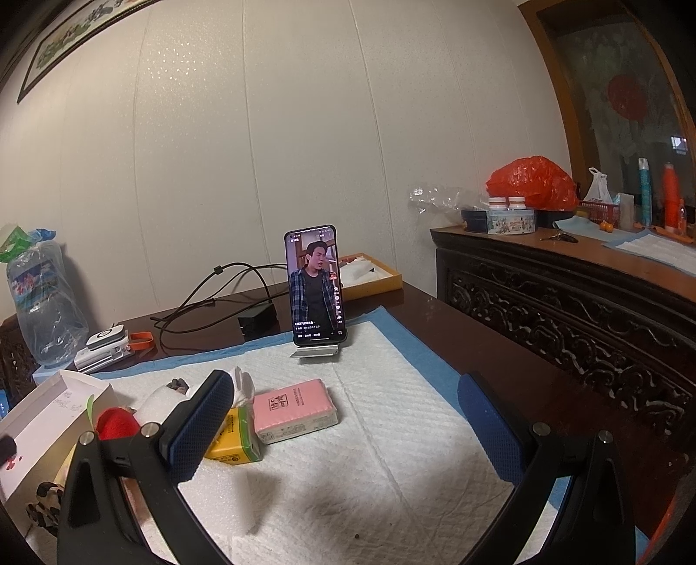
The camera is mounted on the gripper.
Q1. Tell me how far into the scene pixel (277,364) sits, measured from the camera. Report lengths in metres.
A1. approx. 0.339 meters

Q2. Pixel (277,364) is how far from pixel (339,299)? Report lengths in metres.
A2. approx. 0.120 meters

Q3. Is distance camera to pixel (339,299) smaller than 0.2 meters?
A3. no

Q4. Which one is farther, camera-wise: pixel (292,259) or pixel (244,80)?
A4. pixel (244,80)

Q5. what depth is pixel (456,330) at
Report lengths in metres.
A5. approx. 0.348 meters

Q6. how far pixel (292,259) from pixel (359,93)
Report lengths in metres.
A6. approx. 0.668 meters

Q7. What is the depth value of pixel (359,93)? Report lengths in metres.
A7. approx. 0.670 meters

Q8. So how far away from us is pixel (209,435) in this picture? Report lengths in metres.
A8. approx. 0.079 meters

